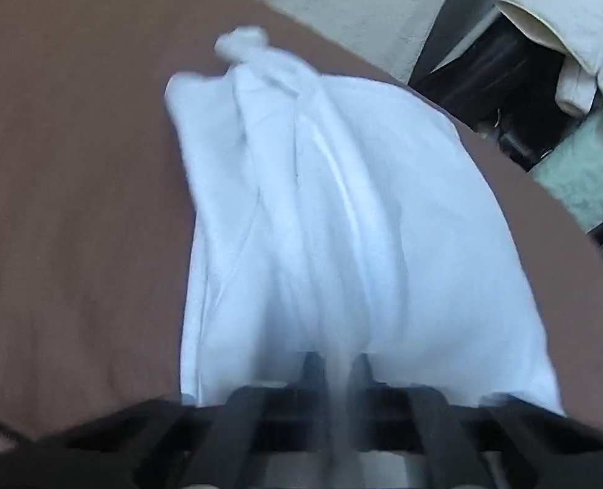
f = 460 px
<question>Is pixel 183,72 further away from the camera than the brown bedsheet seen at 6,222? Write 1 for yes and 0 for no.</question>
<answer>1</answer>
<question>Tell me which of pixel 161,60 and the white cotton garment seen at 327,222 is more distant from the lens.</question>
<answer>Pixel 161,60.</answer>
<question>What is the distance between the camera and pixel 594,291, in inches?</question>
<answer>23.9 in.</answer>
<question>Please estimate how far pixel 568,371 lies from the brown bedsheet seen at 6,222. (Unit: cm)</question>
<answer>45.3 cm.</answer>
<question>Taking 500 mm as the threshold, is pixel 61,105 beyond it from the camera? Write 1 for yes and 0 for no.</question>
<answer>0</answer>
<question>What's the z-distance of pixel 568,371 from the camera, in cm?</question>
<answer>37.7 cm.</answer>
